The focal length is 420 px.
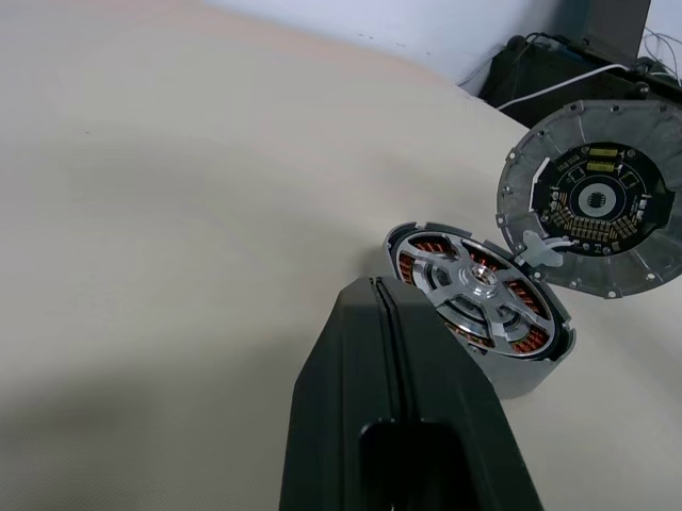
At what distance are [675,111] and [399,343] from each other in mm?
173

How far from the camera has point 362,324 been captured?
0.074m

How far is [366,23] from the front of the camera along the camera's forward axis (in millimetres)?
789

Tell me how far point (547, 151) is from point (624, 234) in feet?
0.167

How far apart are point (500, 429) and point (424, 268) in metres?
0.139

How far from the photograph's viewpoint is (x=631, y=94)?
81.9cm

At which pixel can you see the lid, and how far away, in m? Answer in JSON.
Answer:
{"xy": [589, 198], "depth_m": 0.193}

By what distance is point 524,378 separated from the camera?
170 millimetres

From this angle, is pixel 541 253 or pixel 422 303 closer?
pixel 422 303

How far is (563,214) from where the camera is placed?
20.1cm

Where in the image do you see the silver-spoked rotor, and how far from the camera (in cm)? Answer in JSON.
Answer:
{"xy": [475, 290], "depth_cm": 19.1}

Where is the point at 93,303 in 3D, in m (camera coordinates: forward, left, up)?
(0.144, 0.084, -0.014)

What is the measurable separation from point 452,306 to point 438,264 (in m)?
0.025

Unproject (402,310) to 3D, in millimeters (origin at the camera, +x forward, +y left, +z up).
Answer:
(77, -12, -9)

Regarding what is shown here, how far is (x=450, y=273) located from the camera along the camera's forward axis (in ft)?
0.642

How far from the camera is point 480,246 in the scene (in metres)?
0.219

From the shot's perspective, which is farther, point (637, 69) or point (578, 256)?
point (637, 69)

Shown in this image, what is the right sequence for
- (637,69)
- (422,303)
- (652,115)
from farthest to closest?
(637,69) > (652,115) > (422,303)

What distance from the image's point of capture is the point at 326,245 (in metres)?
0.221
